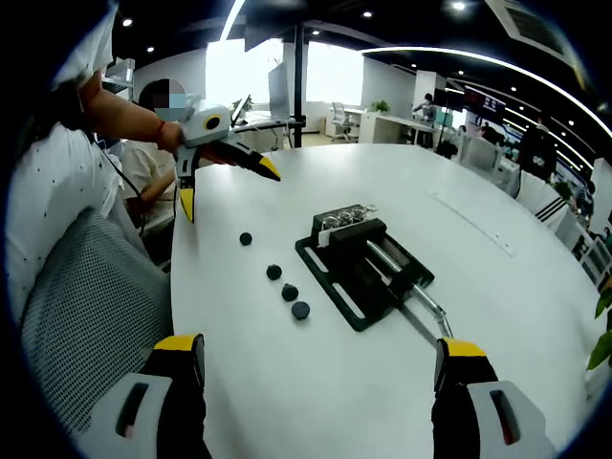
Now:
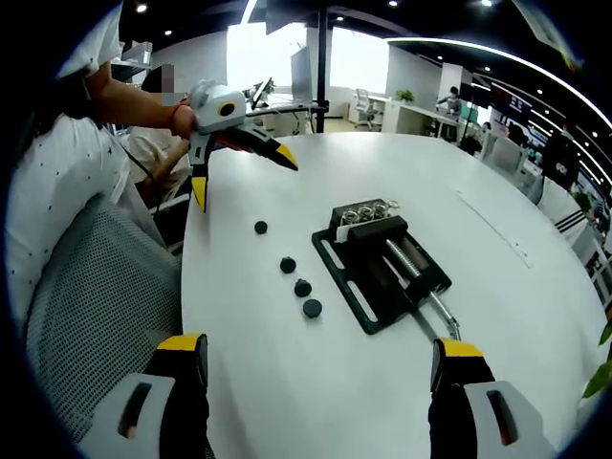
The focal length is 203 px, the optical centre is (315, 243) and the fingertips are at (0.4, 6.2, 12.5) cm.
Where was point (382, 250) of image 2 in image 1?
[363, 251]
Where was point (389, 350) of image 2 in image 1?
[379, 346]
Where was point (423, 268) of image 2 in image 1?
[404, 264]
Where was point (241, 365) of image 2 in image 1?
[234, 369]
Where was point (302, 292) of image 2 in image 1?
[290, 296]
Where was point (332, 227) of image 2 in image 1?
[314, 233]
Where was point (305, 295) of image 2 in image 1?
[292, 298]
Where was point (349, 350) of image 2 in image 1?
[339, 348]
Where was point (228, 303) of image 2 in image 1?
[218, 310]
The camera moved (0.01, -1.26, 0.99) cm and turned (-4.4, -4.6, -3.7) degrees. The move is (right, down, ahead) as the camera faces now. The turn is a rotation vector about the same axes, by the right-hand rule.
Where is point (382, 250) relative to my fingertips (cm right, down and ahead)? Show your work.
Match in image 1: (363, 251)
Lens distortion: small
With the camera's turn undone = (363, 251) rotated by (4.4, 4.6, 3.7) degrees = (380, 239)
Parallax in y = 239 − 250 = -11 px
Pixels from centre = 239 − 243 = -4 px
Depth = (focal length × move down − pixels from centre × move ahead) / parallax = (203 × (-1.26) − (-4) × 0.99) / (-11) = (-255.78 − (-3.96)) / (-11) = -251.82 / (-11) = 22.9 cm
Right of the camera ≈ 7.8 cm
Down from the camera ≈ 0.8 cm
Offset = (right, down, depth) − fingertips = (7.8, 0.8, 22.9) − (0.4, 6.2, 12.5) = (7.4, -5.4, 10.4) cm
Would closing now pinch that exact spot? no
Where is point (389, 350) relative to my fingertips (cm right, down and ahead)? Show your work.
Match in image 1: (379, 346)
Lens distortion: too large to triangulate
Depth by eye ≈ 17.1 cm
Right of the camera ≈ 7.3 cm
Down from the camera ≈ 10.6 cm
Offset = (right, down, depth) − fingertips = (7.3, 10.6, 17.1) − (0.4, 6.2, 12.5) = (6.9, 4.4, 4.6) cm
Would closing now pinch that exact spot? no
